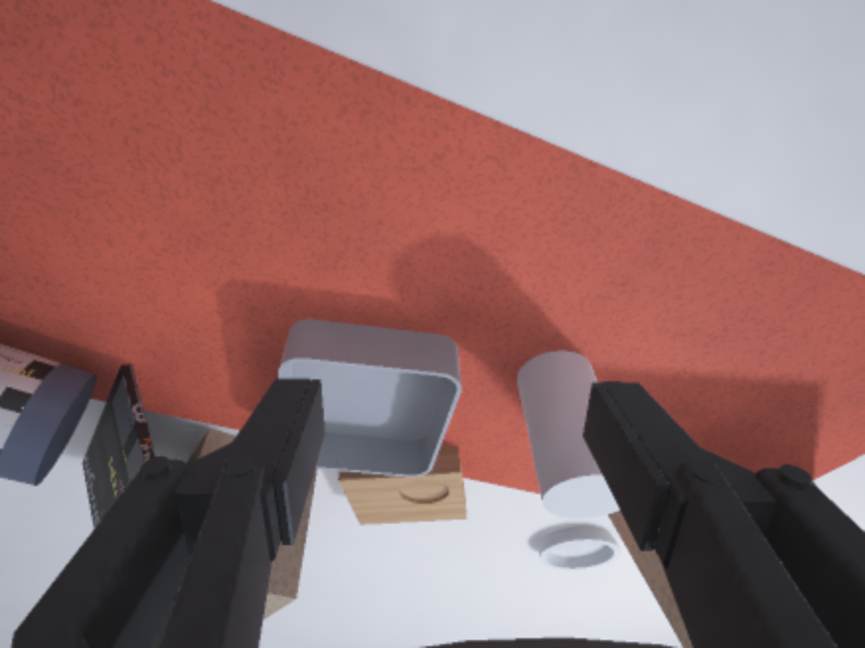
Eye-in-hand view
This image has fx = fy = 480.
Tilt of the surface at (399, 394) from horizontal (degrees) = 0 degrees
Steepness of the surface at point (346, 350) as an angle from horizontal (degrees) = 90 degrees
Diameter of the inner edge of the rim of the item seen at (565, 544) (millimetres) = 52 mm
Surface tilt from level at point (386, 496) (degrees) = 0 degrees
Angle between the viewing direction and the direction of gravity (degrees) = 44 degrees
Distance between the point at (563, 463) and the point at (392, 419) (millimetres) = 104 mm
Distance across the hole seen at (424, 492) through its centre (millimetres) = 31 mm
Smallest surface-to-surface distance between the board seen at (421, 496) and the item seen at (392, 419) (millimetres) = 10 mm
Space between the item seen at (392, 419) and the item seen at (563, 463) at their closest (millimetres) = 34 mm
